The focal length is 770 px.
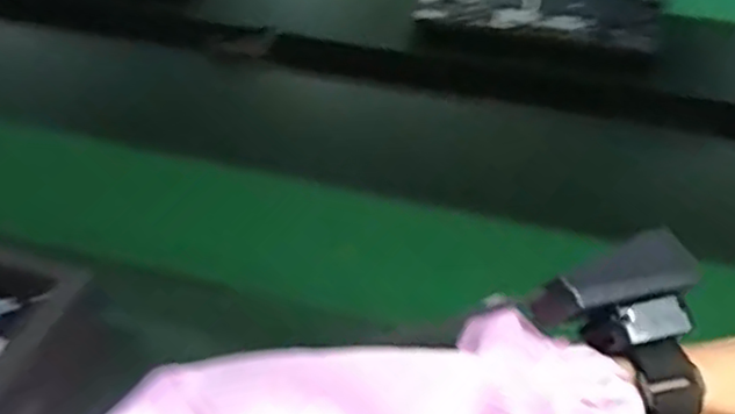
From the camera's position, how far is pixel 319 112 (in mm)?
898

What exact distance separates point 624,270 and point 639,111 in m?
0.56

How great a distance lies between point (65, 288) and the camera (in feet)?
1.53

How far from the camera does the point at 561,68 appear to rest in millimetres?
852

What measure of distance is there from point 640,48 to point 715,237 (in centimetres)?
20.5

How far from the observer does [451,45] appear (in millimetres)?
859

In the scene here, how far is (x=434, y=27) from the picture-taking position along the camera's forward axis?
0.84 m

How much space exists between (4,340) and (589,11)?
2.168 ft

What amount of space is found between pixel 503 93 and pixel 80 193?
51.4 centimetres

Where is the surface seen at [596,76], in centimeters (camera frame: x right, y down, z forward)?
(24.8, -14.3, 84.4)

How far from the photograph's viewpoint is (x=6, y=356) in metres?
0.45

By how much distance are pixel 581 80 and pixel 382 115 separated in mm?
226

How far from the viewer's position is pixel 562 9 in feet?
2.74

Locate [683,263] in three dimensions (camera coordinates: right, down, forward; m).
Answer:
(0.132, 0.023, 0.331)

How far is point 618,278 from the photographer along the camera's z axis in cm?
32.2

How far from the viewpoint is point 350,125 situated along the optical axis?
0.91m

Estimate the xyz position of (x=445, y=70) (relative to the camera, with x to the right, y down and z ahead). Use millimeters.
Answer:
(87, -156, 876)
